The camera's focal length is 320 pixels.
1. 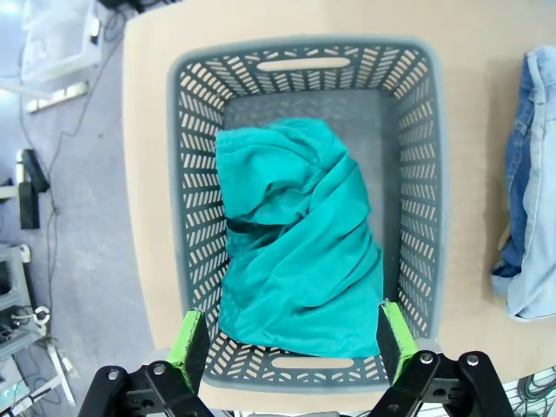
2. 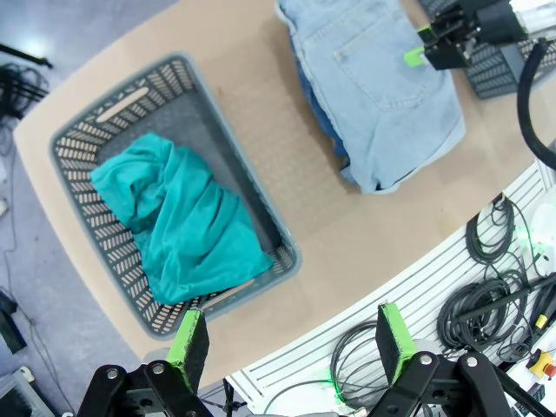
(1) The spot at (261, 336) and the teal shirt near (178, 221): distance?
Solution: 0.249 m.
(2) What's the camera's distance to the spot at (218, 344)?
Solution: 0.498 m.
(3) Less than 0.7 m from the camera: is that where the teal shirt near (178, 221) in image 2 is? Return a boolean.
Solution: True
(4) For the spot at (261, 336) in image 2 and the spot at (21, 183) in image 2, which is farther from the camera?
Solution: The spot at (21, 183) in image 2.
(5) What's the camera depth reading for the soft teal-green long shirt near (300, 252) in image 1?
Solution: 0.278 m.
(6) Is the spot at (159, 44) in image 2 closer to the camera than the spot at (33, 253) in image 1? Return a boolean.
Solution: True
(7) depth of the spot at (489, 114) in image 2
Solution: 0.498 m.
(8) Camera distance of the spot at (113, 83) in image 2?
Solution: 0.444 m.
